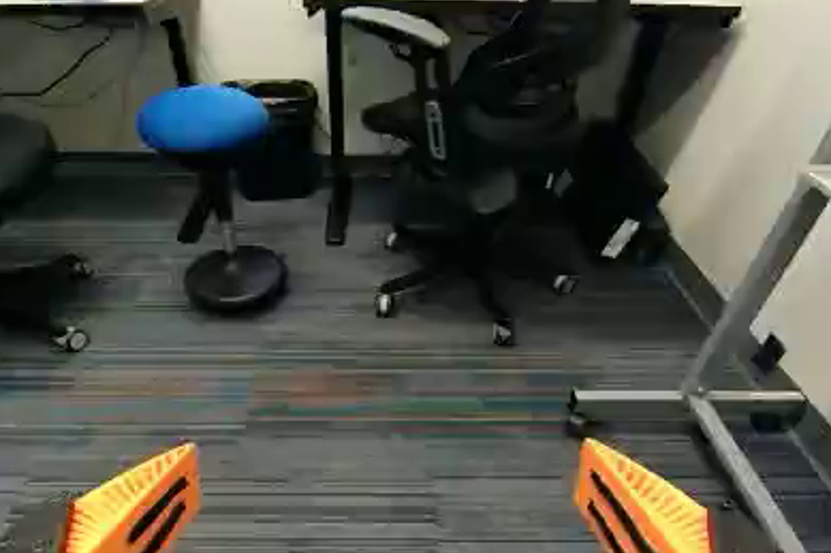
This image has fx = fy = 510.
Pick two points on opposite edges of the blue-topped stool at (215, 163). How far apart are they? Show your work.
Physical span ≈ 61.1 cm
Edges: (192, 86), (258, 307)
Apparent span = √((258 − 192)² + (307 − 86)²) = 231 px
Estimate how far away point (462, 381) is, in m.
1.382
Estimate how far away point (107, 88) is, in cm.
208.8
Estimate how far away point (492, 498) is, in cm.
111.7
